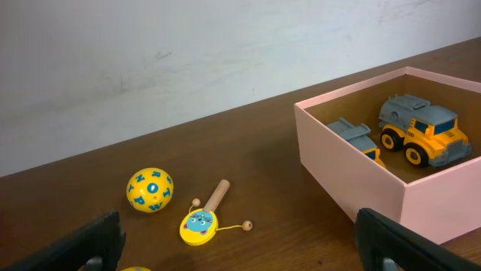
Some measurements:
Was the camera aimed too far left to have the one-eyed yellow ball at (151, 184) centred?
no
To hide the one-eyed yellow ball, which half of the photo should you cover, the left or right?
left
